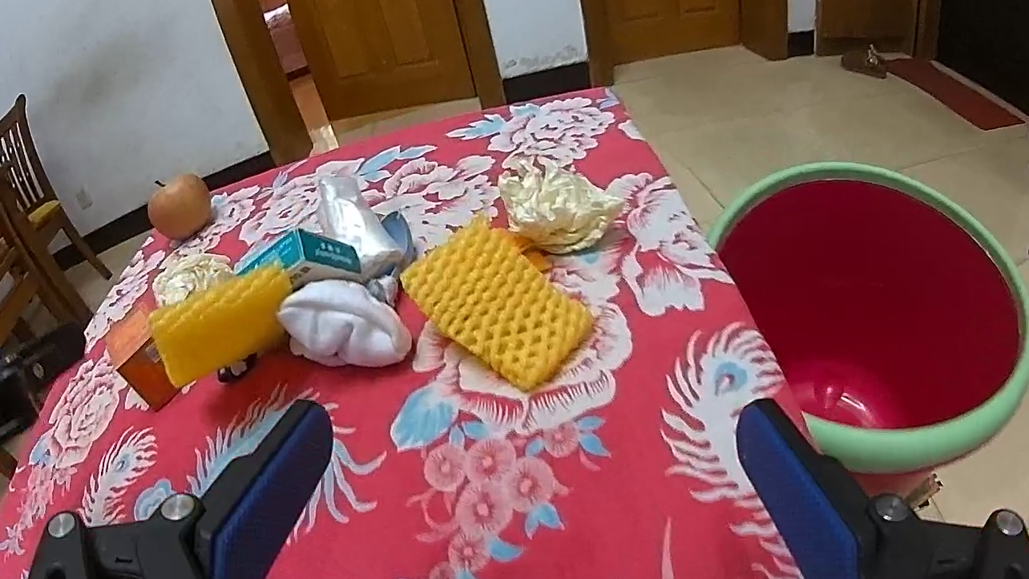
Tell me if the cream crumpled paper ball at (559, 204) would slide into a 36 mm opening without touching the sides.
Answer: No
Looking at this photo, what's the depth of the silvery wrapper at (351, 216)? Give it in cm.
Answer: The depth is 28.5 cm.
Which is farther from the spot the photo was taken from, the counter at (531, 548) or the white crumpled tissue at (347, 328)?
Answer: I think the white crumpled tissue.
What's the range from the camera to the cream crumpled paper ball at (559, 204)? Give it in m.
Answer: That's 0.274 m.
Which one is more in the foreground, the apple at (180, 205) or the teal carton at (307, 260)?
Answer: The teal carton is in front.
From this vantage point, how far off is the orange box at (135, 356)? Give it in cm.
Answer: It's about 22.5 cm away.
